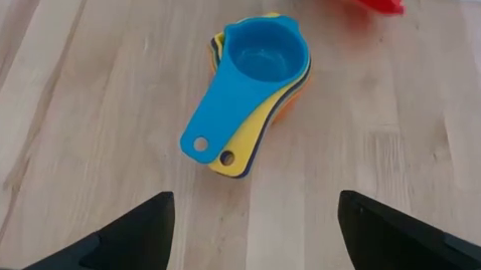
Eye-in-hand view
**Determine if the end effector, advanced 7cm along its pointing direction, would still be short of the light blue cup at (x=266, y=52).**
yes

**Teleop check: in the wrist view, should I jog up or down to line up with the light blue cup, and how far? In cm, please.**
That's 3.5cm up, gripper frame.

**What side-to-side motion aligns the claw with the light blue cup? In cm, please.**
I'd say 2.4cm to the right.

